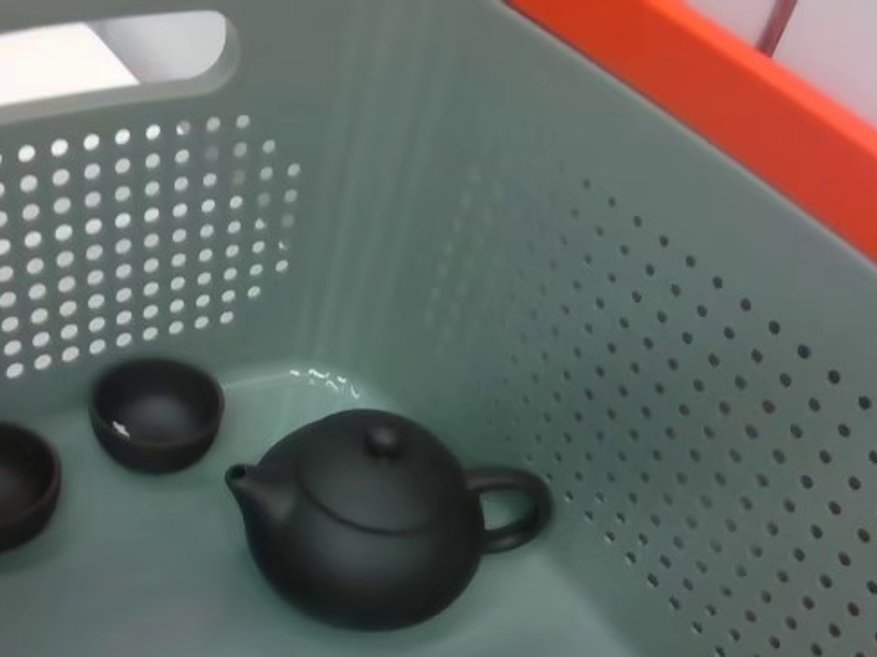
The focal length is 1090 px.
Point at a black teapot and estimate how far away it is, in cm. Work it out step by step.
Position in the image: (366, 531)
Edge pixels: (339, 415), (447, 606)
Apparent size = sqrt((447 - 339)^2 + (606 - 415)^2) = 219 px
Real size ≈ 7.4 cm
Distance = focal length * real size / apparent size = 1090 * 7.4 / 219 = 36.8 cm
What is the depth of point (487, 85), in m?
0.35
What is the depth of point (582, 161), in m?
0.33
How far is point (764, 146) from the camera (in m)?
0.28
